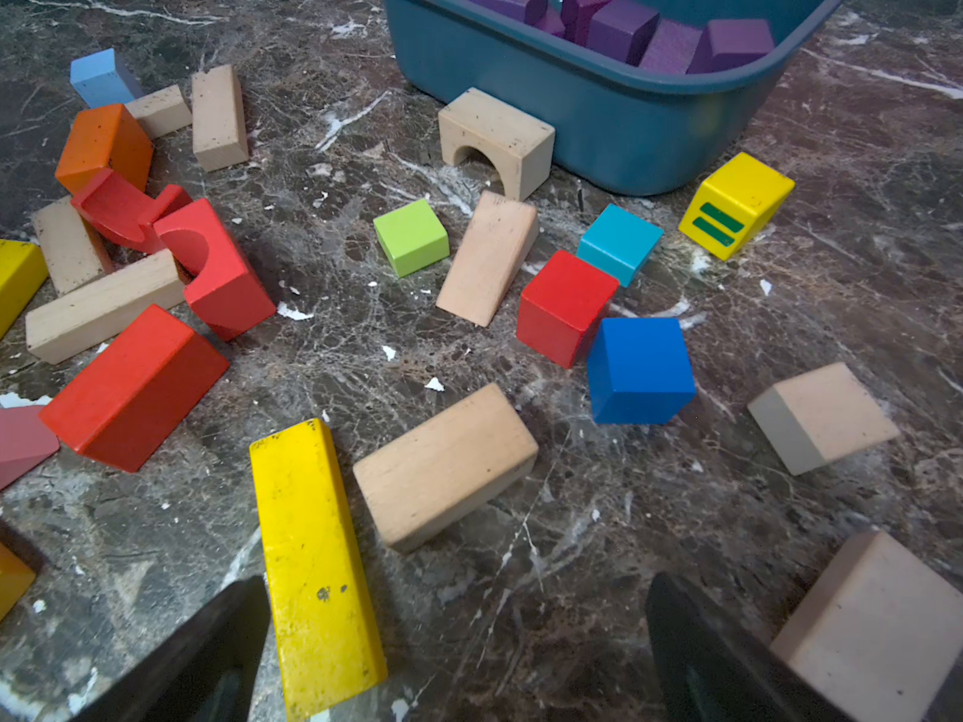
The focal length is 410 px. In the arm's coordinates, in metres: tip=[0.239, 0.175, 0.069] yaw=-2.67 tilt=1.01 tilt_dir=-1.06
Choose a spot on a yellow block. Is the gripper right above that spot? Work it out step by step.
Yellow block: pixel (333, 663)
Where the gripper would land: (462, 613)
Offset right in the picture ≈ -0.039 m
Offset up in the picture ≈ -0.014 m
Picture right, in the arm's axes = (cos(yaw), sin(yaw)) = (cos(-2.67), sin(-2.67)) = (-0.891, -0.454)
Picture up, in the arm's axes = (-sin(yaw), cos(yaw)) = (0.454, -0.891)
Move = offset right × picture right + offset up × picture up = -0.039 × (-0.891, -0.454) + (-0.014) × (0.454, -0.891) = (0.028, 0.030) m
Target = tip + move = (0.239, 0.175) + (0.028, 0.030) = (0.267, 0.205) m
Distance to move = √(0.028² + 0.030²) = 0.041 m
Lined up (within 0.02 m)? 0.041 ≥ 0.02, so no
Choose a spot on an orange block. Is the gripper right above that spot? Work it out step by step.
Orange block: pixel (108, 141)
Where the gripper would land: (462, 613)
Offset right in the picture ≈ -0.206 m
Offset up in the picture ≈ 0.223 m
Picture right, in the arm's axes = (cos(yaw), sin(yaw)) = (cos(-2.67), sin(-2.67)) = (-0.891, -0.454)
Picture up, in the arm's axes = (-sin(yaw), cos(yaw)) = (0.454, -0.891)
Move = offset right × picture right + offset up × picture up = -0.206 × (-0.891, -0.454) + 0.223 × (0.454, -0.891) = (0.285, -0.105) m
Target = tip + move = (0.239, 0.175) + (0.285, -0.105) = (0.524, 0.070) m
Distance to move = √(0.285² + (-0.105)²) = 0.304 m
Lined up (within 0.02 m)? 0.304 ≥ 0.02, so no
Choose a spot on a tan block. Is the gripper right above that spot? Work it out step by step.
Tan block: pixel (874, 635)
Where the gripper would land: (462, 613)
Offset right in the picture ≈ 0.124 m
Offset up in the picture ≈ -0.005 m
Picture right, in the arm's axes = (cos(yaw), sin(yaw)) = (cos(-2.67), sin(-2.67)) = (-0.891, -0.454)
Picture up, in the arm's axes = (-sin(yaw), cos(yaw)) = (0.454, -0.891)
Move = offset right × picture right + offset up × picture up = 0.124 × (-0.891, -0.454) + (-0.005) × (0.454, -0.891) = (-0.113, -0.052) m
Target = tip + move = (0.239, 0.175) + (-0.113, -0.052) = (0.126, 0.123) m
Distance to move = √((-0.113)² + (-0.052)²) = 0.124 m
Lined up (within 0.02 m)? 0.124 ≥ 0.02, so no
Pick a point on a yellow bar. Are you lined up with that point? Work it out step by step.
Yellow bar: pixel (8, 257)
Where the gripper would land: (462, 613)
Offset right in the picture ≈ -0.249 m
Offset up in the picture ≈ 0.156 m
Picture right, in the arm's axes = (cos(yaw), sin(yaw)) = (cos(-2.67), sin(-2.67)) = (-0.891, -0.454)
Picture up, in the arm's axes = (-sin(yaw), cos(yaw)) = (0.454, -0.891)
Move = offset right × picture right + offset up × picture up = -0.249 × (-0.891, -0.454) + 0.156 × (0.454, -0.891) = (0.293, -0.026) m
Target = tip + move = (0.239, 0.175) + (0.293, -0.026) = (0.532, 0.149) m
Distance to move = √(0.293² + (-0.026)²) = 0.294 m
Lined up (within 0.02 m)? 0.294 ≥ 0.02, so no
